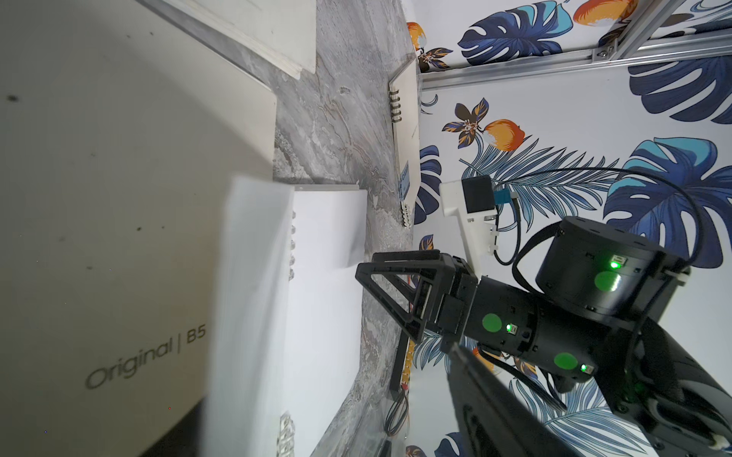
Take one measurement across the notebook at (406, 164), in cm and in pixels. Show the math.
Physical size ≈ 28.6 cm
Opposite edges: (402, 67), (410, 225)
Apparent size = √((410 - 402)² + (225 - 67)²) = 158 px
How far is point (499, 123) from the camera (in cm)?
62.9
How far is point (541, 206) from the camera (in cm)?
58.5
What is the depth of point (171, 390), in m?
0.113
